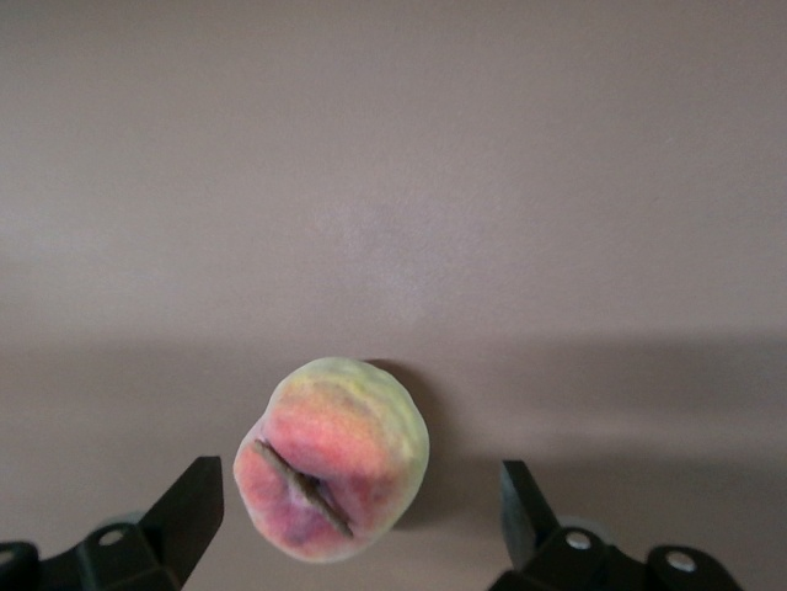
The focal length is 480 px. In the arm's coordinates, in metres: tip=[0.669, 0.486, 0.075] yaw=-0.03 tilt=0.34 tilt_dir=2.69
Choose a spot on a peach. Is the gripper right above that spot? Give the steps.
Peach: at (328, 468)
Going straight down, the gripper lands at: (373, 463)
Gap right in the picture ≈ -0.016 m
Gap up in the picture ≈ -0.001 m
Picture right, in the arm's axes = (cos(yaw), sin(yaw)) = (cos(-0.03), sin(-0.03)) = (1.000, -0.030)
Picture up, in the arm's axes = (-sin(yaw), cos(yaw)) = (0.030, 1.000)
Move = gap right × picture right + gap up × picture up = -0.016 × (1.000, -0.030) + (-0.001) × (0.030, 1.000) = (-0.016, -0.001) m
Goal = tip + move = (0.669, 0.486) + (-0.016, -0.001) = (0.653, 0.485) m
Length of the move = √((-0.016)² + (-0.001)²) = 0.016 m
Lined up (within 0.02 m)? 0.016 < 0.02, so yes
